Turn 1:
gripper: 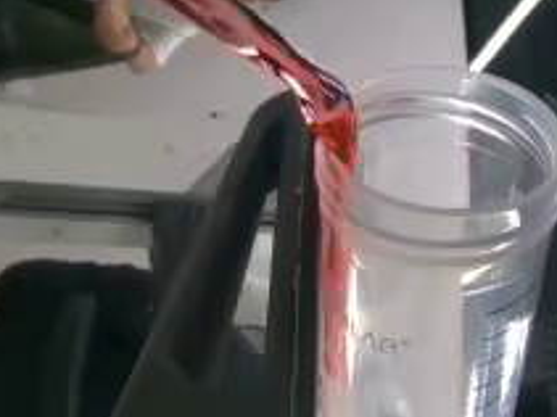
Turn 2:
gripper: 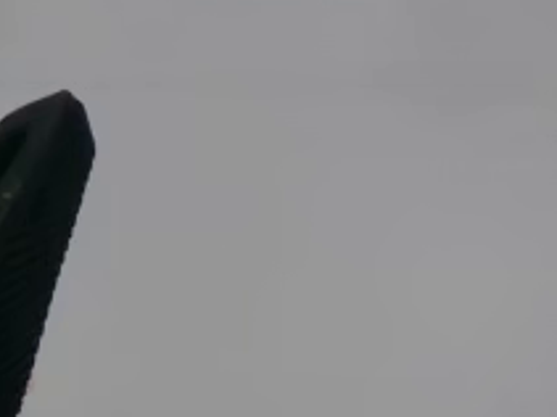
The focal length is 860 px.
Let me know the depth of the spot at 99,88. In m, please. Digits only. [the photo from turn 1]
3.16
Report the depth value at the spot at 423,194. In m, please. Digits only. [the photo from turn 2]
0.30
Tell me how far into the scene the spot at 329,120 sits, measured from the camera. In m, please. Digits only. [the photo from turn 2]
0.33
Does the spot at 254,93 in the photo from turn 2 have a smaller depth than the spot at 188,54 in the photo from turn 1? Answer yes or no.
Yes.
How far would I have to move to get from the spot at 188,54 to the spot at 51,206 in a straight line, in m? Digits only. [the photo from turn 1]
1.54
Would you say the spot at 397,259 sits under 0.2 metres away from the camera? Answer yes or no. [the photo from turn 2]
No.
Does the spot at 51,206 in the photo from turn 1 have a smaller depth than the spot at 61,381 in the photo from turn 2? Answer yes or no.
No.
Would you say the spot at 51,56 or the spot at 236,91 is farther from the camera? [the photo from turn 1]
spot at 236,91
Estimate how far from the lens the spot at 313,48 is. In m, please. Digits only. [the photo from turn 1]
3.46
